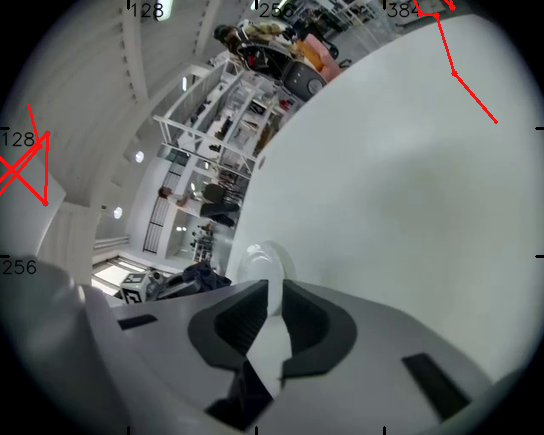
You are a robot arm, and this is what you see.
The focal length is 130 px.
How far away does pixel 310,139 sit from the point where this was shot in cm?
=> 22.7
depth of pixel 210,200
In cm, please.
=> 252.2
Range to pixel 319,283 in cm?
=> 13.7
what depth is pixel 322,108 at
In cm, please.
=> 21.1
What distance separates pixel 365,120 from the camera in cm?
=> 12.6
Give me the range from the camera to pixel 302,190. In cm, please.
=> 20.9
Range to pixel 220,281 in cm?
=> 27.1
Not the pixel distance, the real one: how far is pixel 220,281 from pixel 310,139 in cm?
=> 37.0
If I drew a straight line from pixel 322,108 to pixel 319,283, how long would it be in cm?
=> 31.7
